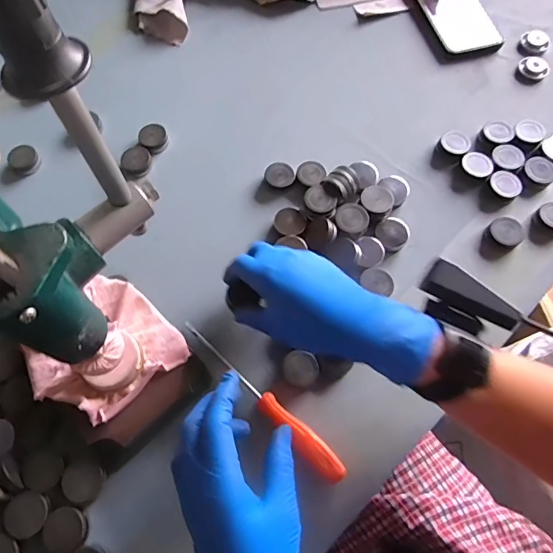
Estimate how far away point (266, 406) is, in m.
0.372
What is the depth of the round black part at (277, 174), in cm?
47.5
